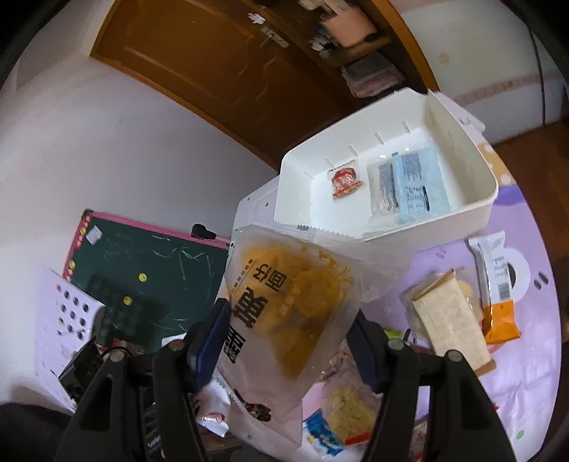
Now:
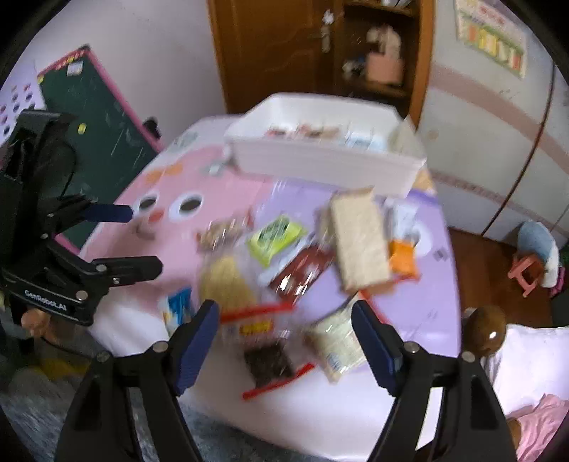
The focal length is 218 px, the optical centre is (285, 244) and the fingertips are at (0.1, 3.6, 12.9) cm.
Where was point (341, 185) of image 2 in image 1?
[418, 250]
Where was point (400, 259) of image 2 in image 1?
[499, 329]
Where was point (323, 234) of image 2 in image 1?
[419, 333]
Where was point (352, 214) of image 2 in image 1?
[440, 312]
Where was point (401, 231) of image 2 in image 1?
[496, 289]
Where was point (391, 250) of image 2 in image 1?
[487, 322]
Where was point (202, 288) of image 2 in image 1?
[329, 418]
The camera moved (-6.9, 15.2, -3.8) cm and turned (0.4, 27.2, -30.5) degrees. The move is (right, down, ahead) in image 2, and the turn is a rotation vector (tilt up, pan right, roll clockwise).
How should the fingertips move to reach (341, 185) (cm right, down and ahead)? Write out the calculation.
In image 1: (418, 250)
Lens distortion: too large to triangulate
Depth ≈ 32.5 cm
Right of the camera ≈ 8.8 cm
Down from the camera ≈ -9.3 cm
Offset = (right, down, depth) - fingertips = (8.8, -9.3, 32.5) - (0.1, 3.6, 12.9) = (8.7, -12.9, 19.6) cm
If I closed now, would that point be between the fingertips? no
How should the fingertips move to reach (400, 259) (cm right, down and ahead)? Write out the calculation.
In image 1: (499, 329)
Lens distortion: too large to triangulate
Depth ≈ 23.6 cm
Right of the camera ≈ 13.9 cm
Down from the camera ≈ 1.7 cm
Offset = (right, down, depth) - fingertips = (13.9, 1.7, 23.6) - (0.1, 3.6, 12.9) = (13.8, -1.9, 10.7) cm
If I closed now, would that point be between the fingertips? no
